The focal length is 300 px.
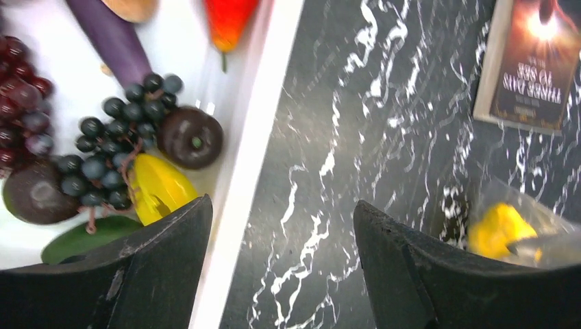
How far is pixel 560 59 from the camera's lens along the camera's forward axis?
0.398m

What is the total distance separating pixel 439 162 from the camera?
0.391 metres

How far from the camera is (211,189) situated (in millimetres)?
300

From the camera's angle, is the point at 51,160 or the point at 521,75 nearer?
the point at 51,160

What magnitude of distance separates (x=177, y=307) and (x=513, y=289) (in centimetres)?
10.0

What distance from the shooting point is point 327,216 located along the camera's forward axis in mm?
368

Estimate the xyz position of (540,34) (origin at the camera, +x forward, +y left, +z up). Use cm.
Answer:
(38.5, -33.6, 17.5)

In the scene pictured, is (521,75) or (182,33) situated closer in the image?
(182,33)

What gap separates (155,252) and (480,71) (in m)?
0.448

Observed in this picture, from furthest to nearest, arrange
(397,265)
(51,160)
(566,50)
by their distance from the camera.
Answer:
1. (566,50)
2. (51,160)
3. (397,265)

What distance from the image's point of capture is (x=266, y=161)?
0.345 metres

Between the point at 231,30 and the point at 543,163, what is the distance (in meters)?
0.468

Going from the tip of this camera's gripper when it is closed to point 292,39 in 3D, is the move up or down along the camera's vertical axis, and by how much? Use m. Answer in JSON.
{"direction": "up", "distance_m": 0.102}

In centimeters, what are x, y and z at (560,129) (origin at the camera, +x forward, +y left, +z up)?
(41.2, -38.9, 5.4)

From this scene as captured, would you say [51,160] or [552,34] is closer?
[51,160]

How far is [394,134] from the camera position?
0.373 m

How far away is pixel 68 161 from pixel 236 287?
0.223 metres

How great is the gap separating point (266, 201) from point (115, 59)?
0.683 feet

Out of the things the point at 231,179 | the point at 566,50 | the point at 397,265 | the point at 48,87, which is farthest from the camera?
the point at 566,50

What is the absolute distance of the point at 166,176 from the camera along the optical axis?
0.282 metres

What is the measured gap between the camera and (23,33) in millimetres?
278

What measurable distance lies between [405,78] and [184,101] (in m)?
0.266

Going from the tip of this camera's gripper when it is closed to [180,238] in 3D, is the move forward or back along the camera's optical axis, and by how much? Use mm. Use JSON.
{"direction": "back", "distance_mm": 41}

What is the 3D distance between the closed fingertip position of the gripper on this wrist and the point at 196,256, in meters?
0.047

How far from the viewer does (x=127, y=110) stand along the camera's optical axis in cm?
26.1

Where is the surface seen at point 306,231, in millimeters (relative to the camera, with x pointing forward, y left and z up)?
(365, -26, -79)

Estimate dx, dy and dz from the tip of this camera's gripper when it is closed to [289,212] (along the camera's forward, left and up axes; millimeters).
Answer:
(208, -7, -36)
